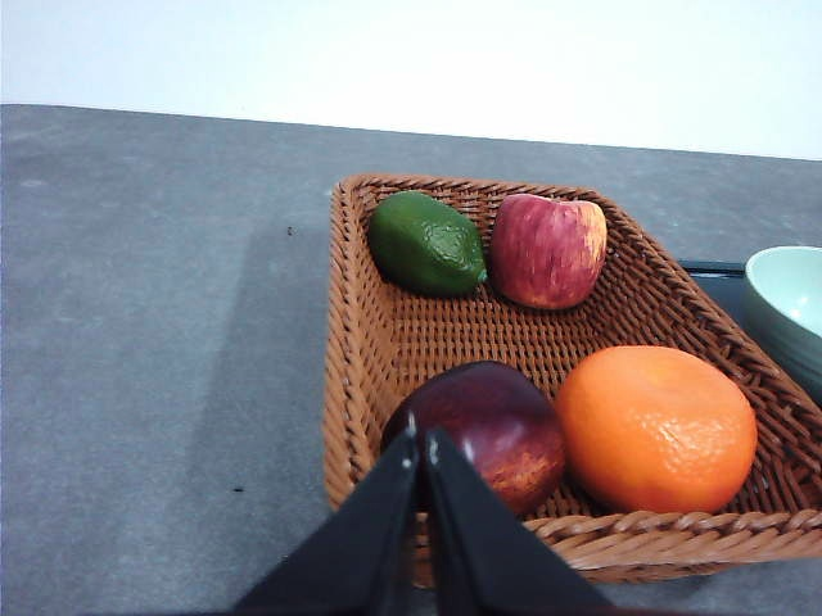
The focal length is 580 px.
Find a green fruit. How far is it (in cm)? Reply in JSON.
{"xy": [427, 243], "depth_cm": 34.6}
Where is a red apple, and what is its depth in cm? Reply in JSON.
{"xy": [546, 248], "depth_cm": 33.5}
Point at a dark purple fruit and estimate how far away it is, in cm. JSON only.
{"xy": [489, 430], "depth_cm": 20.0}
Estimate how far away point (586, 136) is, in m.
0.737
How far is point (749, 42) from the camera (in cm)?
69.4
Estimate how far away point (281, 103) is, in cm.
66.5
